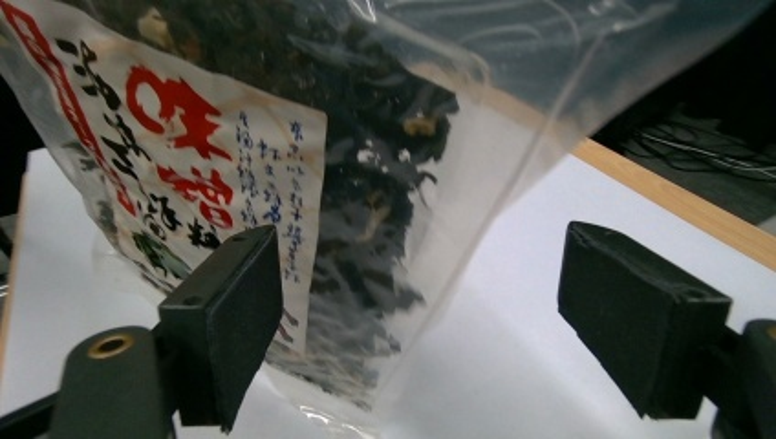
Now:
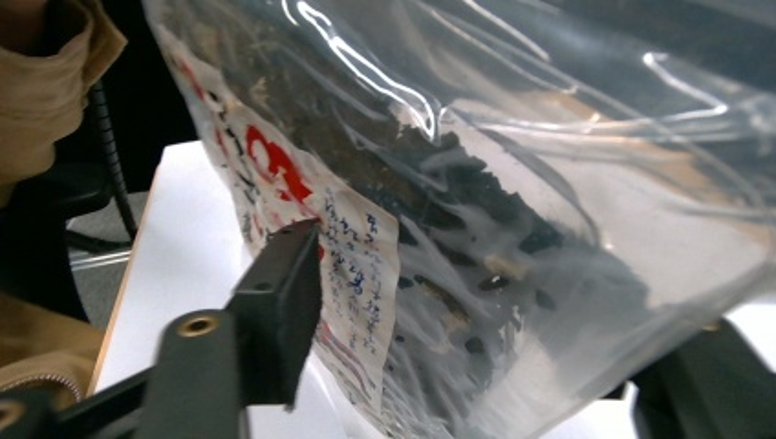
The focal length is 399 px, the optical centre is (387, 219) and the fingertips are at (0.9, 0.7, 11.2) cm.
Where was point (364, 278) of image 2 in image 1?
[281, 204]
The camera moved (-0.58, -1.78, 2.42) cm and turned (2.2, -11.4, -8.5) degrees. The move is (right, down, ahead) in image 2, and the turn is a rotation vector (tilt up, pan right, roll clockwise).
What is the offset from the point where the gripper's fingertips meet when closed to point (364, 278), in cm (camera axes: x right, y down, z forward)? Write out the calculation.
In image 1: (281, 204)
Lens distortion: small
With the camera's turn undone = (281, 204) rotated by (-2.2, 11.4, 8.5) degrees = (365, 210)
Parallax in y = 210 - 278 = -68 px
Pixels from centre = 210 - 219 = -9 px
Depth = (focal length * move down - pixels from centre * move ahead) / parallax = (399 * (-1.78) - (-9) * 2.42) / (-68) = (-710.22 - (-21.78)) / (-68) = -688.44 / (-68) = 10.1 cm
Right of the camera = (x - centre x) * depth / focal length = (364 - 387) * 10.1 / 399 = -0.6 cm
Down from the camera = (y - centre y) * depth / focal length = (278 - 219) * 10.1 / 399 = 1.5 cm
From the fingertips = (right, down, depth) - fingertips = (-0.6, 1.5, 10.1) - (0.9, 0.7, 11.2) = (-1.5, 0.8, -1.1) cm
Between the fingers? yes
